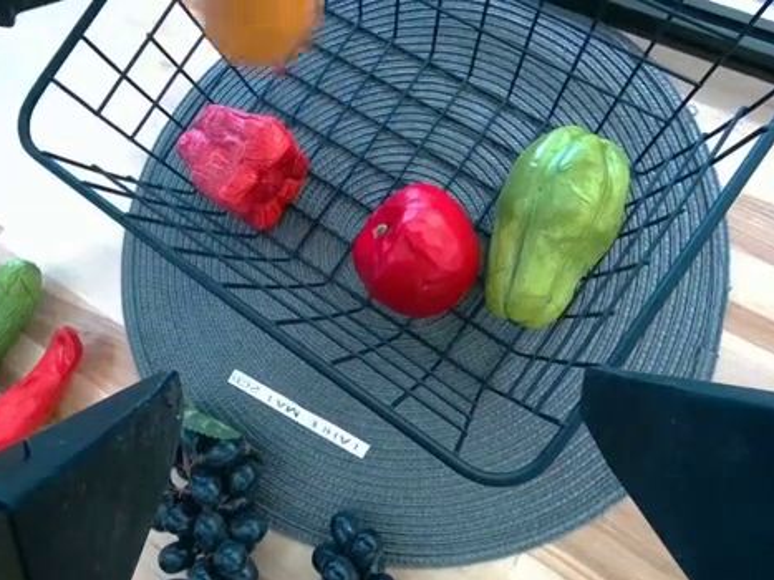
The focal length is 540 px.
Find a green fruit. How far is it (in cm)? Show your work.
Position in the image: (562, 199)
Endpoints: (511, 320), (594, 134)
Apparent size = √((594 − 511)² + (320 − 134)²) = 204 px
Real size ≈ 9.9 cm
Depth = focal length × real size ÷ apparent size = 540 × 9.9 ÷ 204 = 26.2 cm
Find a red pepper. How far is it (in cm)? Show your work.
Position in the image: (237, 149)
Endpoints: (193, 125), (296, 194)
Apparent size = √((296 − 193)² + (194 − 125)²) = 124 px
Real size ≈ 7.5 cm
Depth = focal length × real size ÷ apparent size = 540 × 7.5 ÷ 124 = 32.7 cm
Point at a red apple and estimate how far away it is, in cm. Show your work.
Position in the image: (415, 251)
Endpoints: (374, 298), (464, 209)
Apparent size = √((464 − 374)² + (298 − 209)²) = 127 px
Real size ≈ 6.5 cm
Depth = focal length × real size ÷ apparent size = 540 × 6.5 ÷ 127 = 27.6 cm
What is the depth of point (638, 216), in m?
0.31
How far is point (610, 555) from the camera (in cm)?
29.0
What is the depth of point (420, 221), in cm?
27.0
